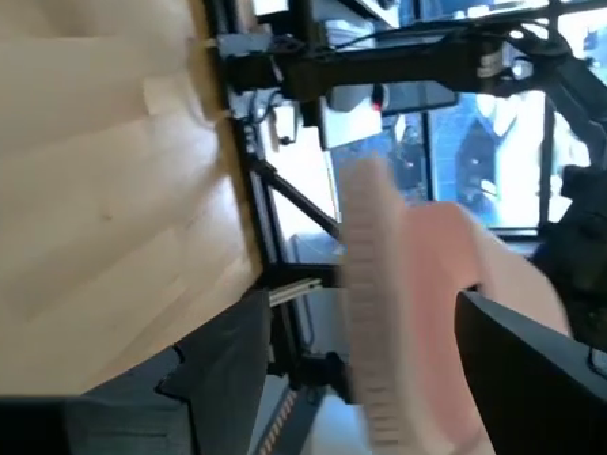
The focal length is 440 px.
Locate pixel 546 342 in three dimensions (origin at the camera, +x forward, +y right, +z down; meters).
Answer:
(0.075, 0.042, 0.020)

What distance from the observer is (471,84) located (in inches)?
22.36

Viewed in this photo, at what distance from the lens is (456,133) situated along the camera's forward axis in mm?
3296

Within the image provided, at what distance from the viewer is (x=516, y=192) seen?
3294 mm

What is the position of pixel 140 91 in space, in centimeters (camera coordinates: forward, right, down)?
(54.1, -19.9, -16.6)

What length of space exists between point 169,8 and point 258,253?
16.74 inches

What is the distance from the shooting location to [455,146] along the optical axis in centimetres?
333.1

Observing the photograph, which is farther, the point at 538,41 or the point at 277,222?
the point at 277,222

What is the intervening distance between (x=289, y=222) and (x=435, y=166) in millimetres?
2798

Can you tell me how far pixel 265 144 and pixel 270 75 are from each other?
0.467 ft

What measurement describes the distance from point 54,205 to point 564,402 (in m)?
0.47

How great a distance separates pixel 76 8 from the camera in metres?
0.45

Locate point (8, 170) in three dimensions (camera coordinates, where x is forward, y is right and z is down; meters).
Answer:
(0.387, -0.258, -0.050)

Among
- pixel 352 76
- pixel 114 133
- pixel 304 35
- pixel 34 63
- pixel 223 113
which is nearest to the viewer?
pixel 34 63

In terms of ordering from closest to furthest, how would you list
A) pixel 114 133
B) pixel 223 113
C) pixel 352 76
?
pixel 114 133 < pixel 352 76 < pixel 223 113

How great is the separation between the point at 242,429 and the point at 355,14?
1.22 metres

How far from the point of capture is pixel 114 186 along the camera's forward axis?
501 mm

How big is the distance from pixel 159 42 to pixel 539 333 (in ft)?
1.99

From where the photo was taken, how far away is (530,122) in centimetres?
310.5

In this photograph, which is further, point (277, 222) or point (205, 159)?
point (277, 222)

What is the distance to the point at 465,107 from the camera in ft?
10.55

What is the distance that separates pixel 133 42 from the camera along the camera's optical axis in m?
0.53

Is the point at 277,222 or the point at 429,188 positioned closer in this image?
the point at 277,222
